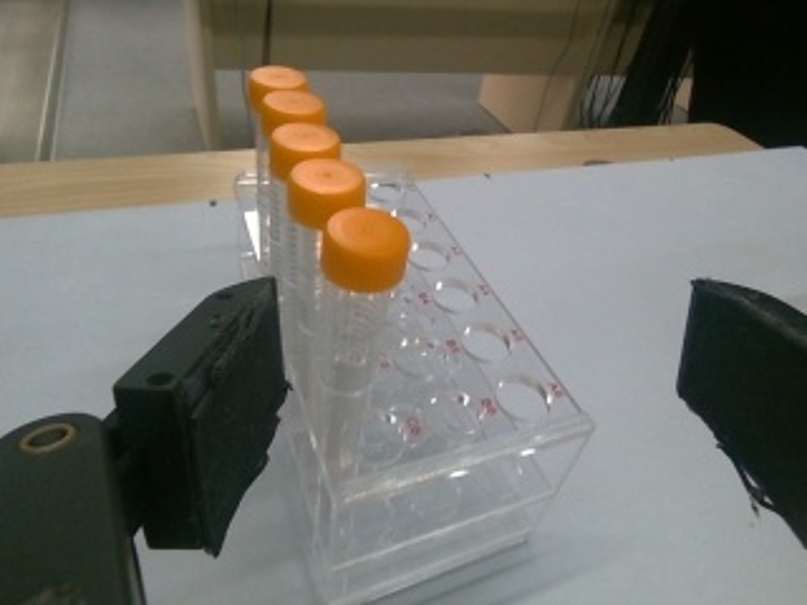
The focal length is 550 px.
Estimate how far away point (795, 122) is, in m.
1.173
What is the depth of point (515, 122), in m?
2.063
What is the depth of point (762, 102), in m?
1.237
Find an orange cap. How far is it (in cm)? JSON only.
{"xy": [364, 235], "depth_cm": 12.8}
